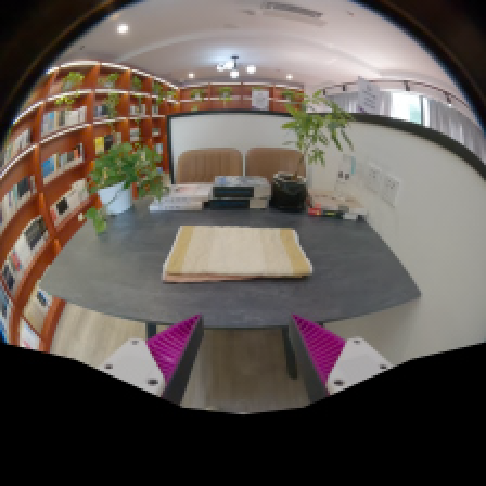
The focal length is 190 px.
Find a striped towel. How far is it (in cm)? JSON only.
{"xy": [237, 252], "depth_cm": 44.8}
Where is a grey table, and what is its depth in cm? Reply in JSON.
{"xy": [131, 278], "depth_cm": 38.4}
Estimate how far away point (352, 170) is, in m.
0.601
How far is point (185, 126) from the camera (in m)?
1.399
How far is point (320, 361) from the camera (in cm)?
8.3
